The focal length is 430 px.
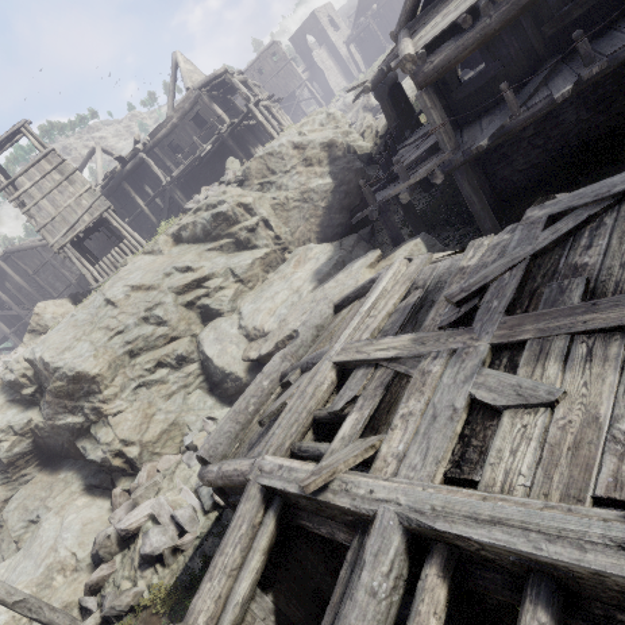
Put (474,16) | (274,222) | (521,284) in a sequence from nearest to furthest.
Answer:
(521,284), (474,16), (274,222)

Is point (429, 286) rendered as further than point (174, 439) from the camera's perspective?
No

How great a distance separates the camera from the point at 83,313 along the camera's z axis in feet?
52.5

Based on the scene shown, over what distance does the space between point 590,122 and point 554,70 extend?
2071 mm

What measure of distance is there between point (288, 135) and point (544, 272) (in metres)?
20.3

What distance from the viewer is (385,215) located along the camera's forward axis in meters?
13.3

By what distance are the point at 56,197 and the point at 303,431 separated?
2146 centimetres

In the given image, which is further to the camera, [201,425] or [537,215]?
[201,425]

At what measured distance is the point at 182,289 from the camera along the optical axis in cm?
1623

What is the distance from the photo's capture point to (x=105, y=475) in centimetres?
1475

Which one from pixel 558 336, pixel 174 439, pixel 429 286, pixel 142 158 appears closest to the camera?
pixel 558 336

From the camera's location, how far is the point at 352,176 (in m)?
20.6

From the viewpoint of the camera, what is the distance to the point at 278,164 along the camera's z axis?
66.8 ft

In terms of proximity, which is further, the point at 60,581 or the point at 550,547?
the point at 60,581

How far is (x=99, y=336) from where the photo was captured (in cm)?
1511

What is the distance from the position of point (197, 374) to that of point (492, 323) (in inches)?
476

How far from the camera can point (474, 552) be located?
129 inches

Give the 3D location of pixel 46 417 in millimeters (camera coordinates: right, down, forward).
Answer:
(-9675, 3825, 14561)

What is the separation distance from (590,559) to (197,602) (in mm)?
4053

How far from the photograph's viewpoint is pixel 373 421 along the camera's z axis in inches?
200

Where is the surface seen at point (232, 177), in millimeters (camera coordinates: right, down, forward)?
(-3909, -6405, 20876)

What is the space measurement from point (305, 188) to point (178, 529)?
1475 cm

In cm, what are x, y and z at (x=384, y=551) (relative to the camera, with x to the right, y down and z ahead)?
(58, 200, 355)
